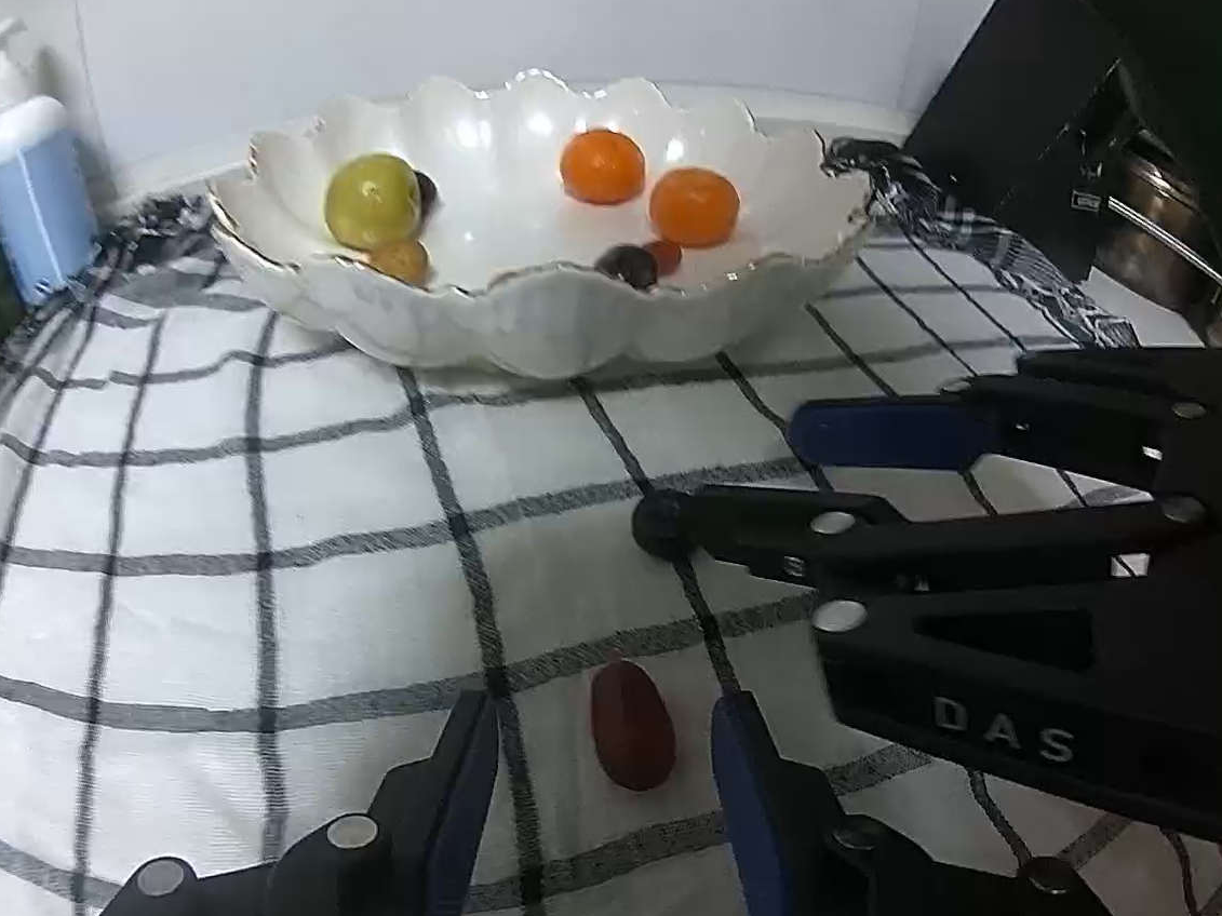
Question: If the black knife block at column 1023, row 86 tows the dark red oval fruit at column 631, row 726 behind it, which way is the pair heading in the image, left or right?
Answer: right

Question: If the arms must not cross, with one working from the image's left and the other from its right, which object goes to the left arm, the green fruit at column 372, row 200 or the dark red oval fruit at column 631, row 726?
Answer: the green fruit

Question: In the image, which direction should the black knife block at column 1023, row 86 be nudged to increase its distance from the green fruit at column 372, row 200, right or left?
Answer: right

